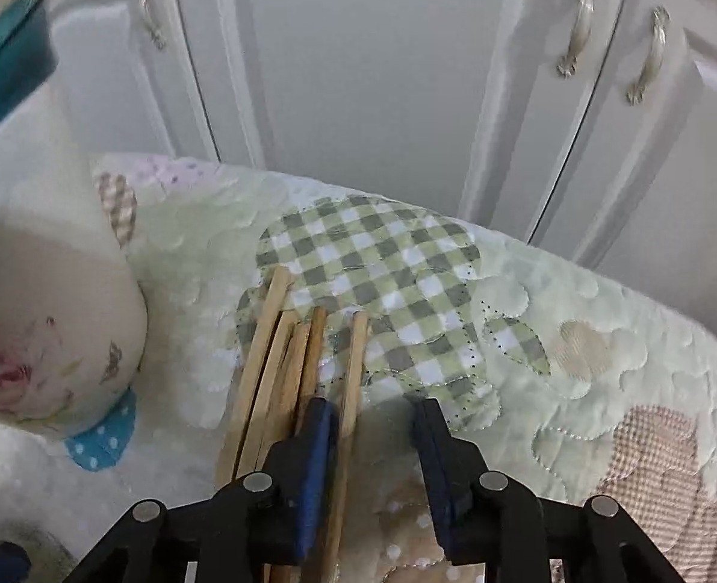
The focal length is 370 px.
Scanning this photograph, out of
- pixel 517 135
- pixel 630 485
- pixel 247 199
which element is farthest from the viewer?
pixel 517 135

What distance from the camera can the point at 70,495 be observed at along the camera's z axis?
0.098 m

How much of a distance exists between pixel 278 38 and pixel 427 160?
0.215m

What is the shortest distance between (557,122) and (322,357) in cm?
33.1

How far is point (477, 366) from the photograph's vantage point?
0.129 m

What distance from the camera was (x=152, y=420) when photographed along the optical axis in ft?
0.390

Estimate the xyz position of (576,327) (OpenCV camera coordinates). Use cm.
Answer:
(9.2, 1.4, 13.7)

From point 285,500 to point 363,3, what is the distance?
36.9 cm

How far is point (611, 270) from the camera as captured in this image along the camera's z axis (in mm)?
420

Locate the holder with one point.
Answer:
(11, 326)

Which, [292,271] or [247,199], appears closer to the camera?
[292,271]

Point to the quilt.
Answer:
[571,373]

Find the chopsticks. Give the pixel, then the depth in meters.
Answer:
(295,362), 0.129 meters

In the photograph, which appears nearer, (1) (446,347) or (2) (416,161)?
(1) (446,347)

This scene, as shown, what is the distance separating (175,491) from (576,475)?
0.142 metres

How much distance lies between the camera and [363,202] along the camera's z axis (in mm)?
177

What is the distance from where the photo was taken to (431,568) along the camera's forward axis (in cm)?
9.1

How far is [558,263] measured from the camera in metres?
0.156

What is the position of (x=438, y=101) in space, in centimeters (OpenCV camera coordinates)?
(7.9, -19.3, 33.4)

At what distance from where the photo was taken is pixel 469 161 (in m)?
0.382
